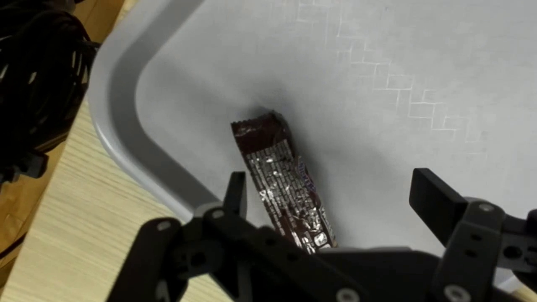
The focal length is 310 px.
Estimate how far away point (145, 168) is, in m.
0.187
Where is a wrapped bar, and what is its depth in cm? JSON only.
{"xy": [285, 185], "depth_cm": 17.8}
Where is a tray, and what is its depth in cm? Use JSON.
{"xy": [420, 83], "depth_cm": 19.0}
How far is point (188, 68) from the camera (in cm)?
18.5
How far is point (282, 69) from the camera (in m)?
0.186
